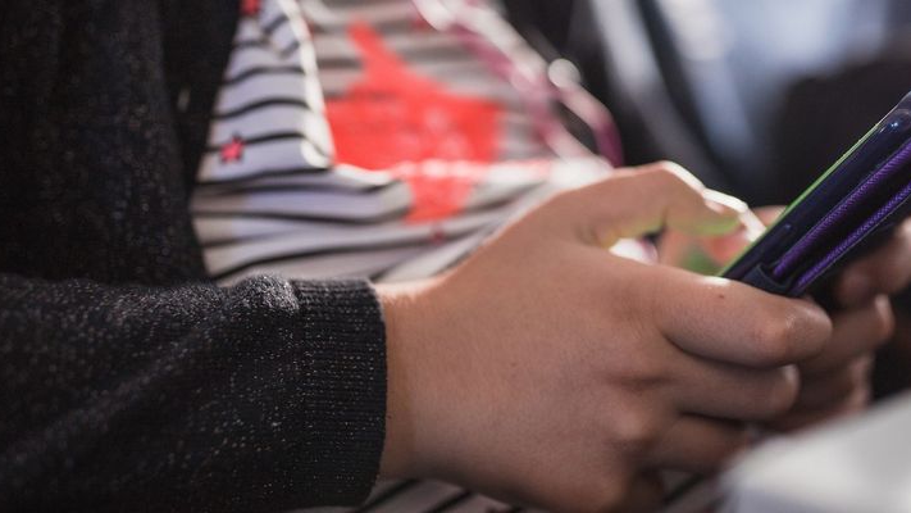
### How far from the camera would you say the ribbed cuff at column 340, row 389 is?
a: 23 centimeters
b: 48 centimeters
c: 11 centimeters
b

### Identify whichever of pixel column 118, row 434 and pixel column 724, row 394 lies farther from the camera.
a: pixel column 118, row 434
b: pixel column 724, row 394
b

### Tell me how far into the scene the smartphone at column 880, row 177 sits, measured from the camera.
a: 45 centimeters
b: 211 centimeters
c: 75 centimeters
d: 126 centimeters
a

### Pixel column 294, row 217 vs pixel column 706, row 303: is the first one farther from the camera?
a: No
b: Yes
b

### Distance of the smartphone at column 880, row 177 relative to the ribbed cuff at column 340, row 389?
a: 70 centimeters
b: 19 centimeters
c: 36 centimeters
b

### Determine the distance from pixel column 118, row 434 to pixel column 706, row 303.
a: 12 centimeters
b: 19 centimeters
b

